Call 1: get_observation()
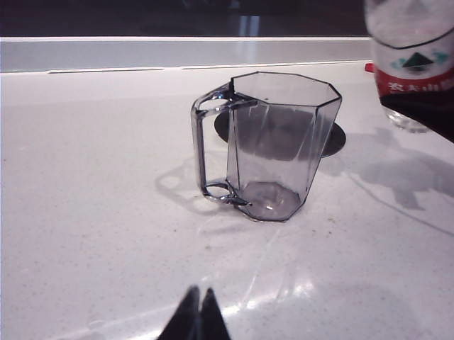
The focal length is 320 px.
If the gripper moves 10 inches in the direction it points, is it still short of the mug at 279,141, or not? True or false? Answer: False.
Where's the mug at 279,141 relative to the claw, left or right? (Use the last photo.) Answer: Right.
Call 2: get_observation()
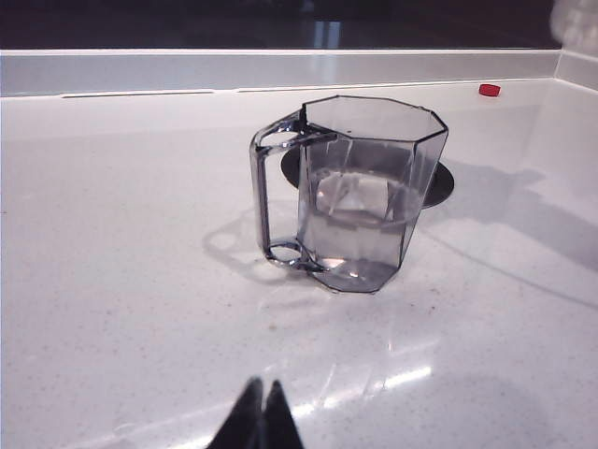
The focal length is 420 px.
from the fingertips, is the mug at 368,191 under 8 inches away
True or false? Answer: True.
